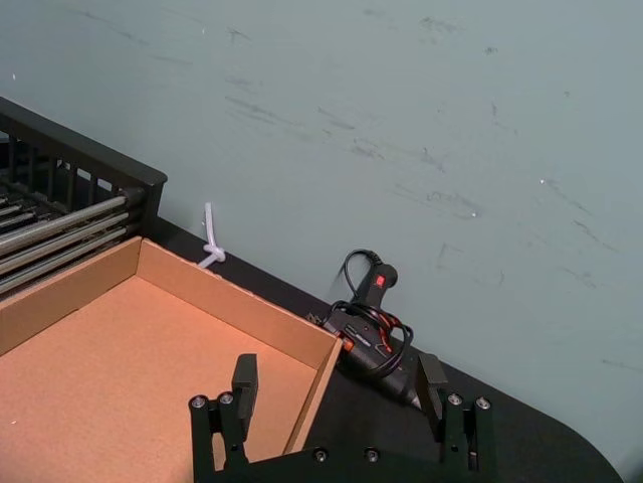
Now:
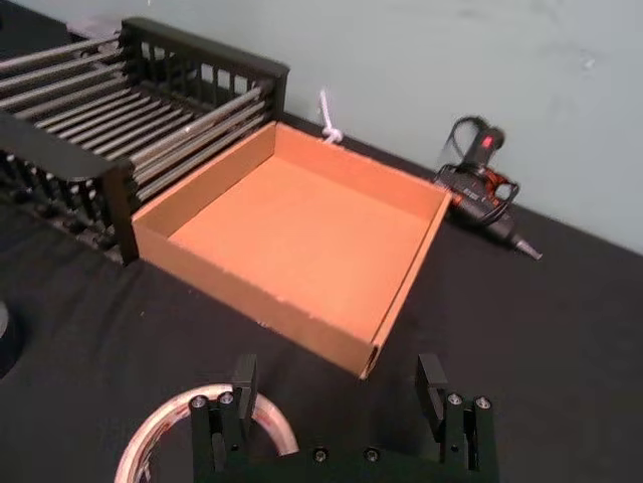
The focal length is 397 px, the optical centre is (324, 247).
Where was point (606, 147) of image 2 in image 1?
[491, 295]
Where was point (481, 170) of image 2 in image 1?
[373, 313]
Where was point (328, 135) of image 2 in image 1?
[209, 253]
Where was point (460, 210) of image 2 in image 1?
[352, 358]
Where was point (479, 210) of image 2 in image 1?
[373, 360]
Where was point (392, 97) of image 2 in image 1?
[283, 220]
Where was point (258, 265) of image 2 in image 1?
[73, 447]
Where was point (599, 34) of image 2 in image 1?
[481, 192]
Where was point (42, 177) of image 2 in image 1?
out of view
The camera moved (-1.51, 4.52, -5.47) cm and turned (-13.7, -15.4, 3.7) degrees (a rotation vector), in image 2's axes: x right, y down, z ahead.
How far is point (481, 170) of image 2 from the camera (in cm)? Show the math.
Match in image 1: (373, 313)
Lens distortion: small
With the camera's turn undone = (373, 313) rotated by (13.7, 15.4, -3.7) degrees = (489, 211)
Shift in y = 211 - 170 = 41 px
Pixels from centre = 211 - 247 = -36 px
Depth = (focal length * move down - pixels from centre * move ahead) / shift = (397 * 4.52 - (-36) * (-5.47)) / 41 = (1794.44 - 196.92) / 41 = 1597.52 / 41 = 39.0 cm
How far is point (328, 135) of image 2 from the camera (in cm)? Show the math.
Match in image 1: (209, 253)
Lens distortion: small
With the camera's turn undone = (209, 253) rotated by (13.7, 15.4, -3.7) degrees = (315, 162)
Shift in y = 162 - 135 = 27 px
Pixels from centre = 162 - 247 = -85 px
Depth = (focal length * move down - pixels from centre * move ahead) / shift = (397 * 4.52 - (-85) * (-5.47)) / 27 = (1794.44 - 464.95) / 27 = 1329.49 / 27 = 49.2 cm
